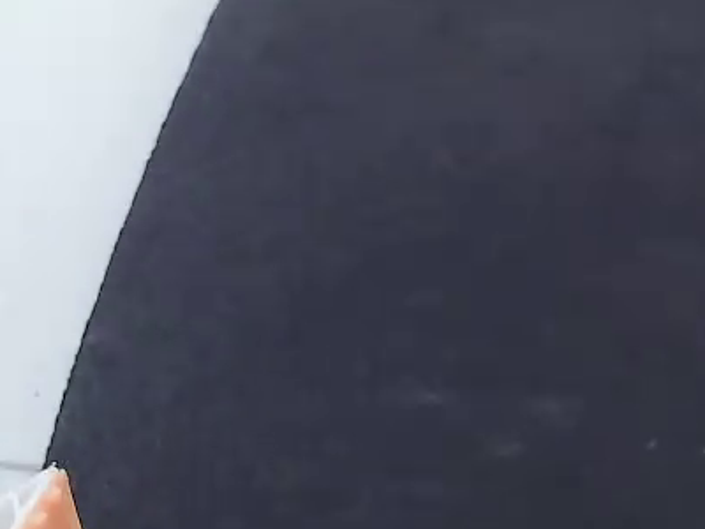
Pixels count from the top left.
Input: I'd like the distance from the camera to the spot at 536,87. A rough figure will do. Tell me briefly.
Output: Looking through the camera, the spot at 536,87 is about 0.65m away.
Input: I'd like the distance from the camera to the spot at 210,288. A rough figure will do. Tell me briefly.
Output: Looking through the camera, the spot at 210,288 is about 0.51m away.
Input: I'd like the distance from the camera to the spot at 563,89. A rough figure will do. Tell me briefly.
Output: Looking through the camera, the spot at 563,89 is about 0.64m away.
